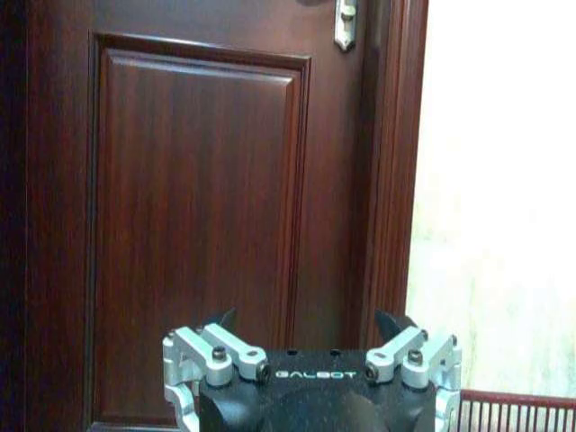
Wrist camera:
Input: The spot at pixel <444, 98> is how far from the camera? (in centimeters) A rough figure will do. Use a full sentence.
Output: The distance from the camera to the spot at pixel <444, 98> is 54 cm.
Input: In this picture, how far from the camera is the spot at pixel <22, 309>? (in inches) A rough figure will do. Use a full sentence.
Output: The camera sees the spot at pixel <22, 309> at a depth of 24 in.
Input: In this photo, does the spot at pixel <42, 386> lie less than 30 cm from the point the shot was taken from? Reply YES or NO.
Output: NO
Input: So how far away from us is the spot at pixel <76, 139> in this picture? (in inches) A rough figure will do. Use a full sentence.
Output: The depth of the spot at pixel <76, 139> is 24 in.
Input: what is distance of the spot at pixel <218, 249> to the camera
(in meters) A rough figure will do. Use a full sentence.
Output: In this image, the depth of the spot at pixel <218, 249> is roughly 0.63 m.
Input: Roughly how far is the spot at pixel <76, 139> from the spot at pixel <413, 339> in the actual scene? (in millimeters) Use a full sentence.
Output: As the crow flies, the spot at pixel <76, 139> to the spot at pixel <413, 339> is 700 mm.
